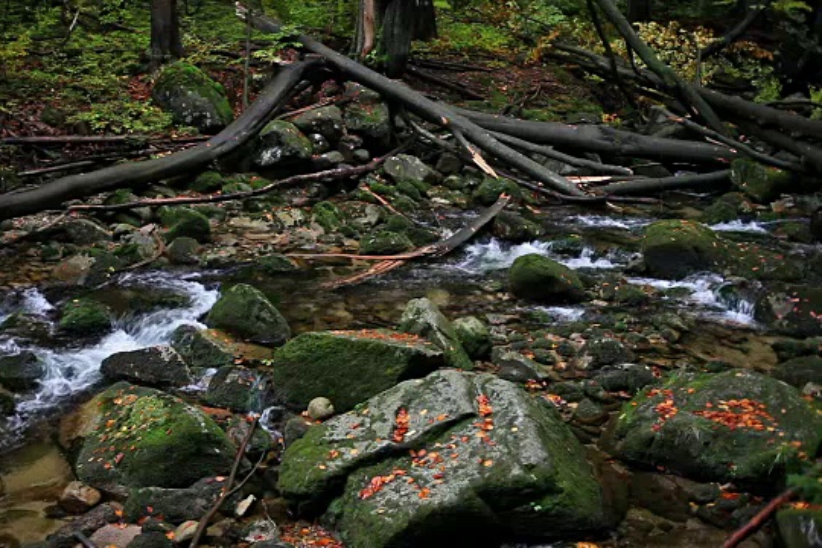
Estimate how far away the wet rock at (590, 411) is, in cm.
614.8
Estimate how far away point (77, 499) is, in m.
5.082
